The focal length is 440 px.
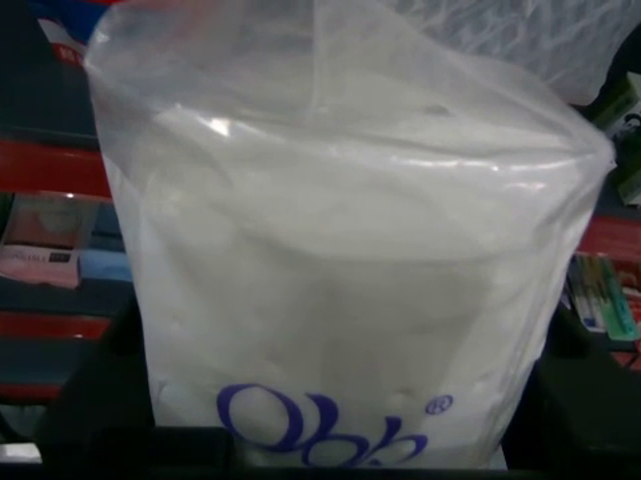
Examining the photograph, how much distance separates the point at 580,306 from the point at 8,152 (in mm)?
922

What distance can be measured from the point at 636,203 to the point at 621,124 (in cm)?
7.6

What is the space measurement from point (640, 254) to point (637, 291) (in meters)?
0.60

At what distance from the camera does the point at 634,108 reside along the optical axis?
405mm

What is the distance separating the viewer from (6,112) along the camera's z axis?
283mm

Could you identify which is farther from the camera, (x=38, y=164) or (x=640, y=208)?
(x=640, y=208)

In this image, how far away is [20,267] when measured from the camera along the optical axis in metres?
0.61

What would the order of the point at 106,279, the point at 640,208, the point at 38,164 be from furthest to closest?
1. the point at 106,279
2. the point at 640,208
3. the point at 38,164

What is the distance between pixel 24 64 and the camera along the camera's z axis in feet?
0.99

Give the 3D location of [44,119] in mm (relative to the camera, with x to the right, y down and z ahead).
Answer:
(-188, -82, 288)

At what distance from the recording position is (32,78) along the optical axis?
0.30m

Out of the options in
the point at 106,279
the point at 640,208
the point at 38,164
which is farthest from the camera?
the point at 106,279

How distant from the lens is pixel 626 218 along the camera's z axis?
0.40m

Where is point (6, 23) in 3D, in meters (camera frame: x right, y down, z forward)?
(-0.235, -0.162, 0.315)

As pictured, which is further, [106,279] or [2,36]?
[106,279]

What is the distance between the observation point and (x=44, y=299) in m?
0.62

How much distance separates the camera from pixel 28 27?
0.32 metres

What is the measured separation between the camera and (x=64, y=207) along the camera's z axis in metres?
0.65

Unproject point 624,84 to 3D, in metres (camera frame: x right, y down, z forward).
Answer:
(0.270, -0.139, 0.412)

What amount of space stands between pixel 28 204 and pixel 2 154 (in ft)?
1.40

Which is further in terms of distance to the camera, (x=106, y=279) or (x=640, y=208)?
(x=106, y=279)

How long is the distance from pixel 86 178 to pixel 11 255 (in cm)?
42.5

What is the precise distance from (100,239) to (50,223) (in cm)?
8.0
